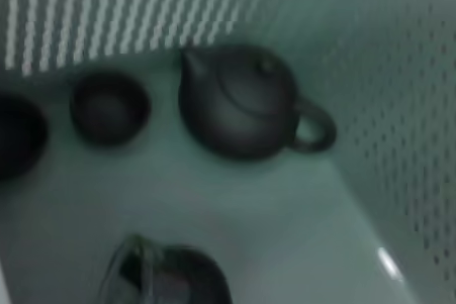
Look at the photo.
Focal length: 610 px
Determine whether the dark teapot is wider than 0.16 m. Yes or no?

No.

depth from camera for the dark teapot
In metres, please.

0.359 m.

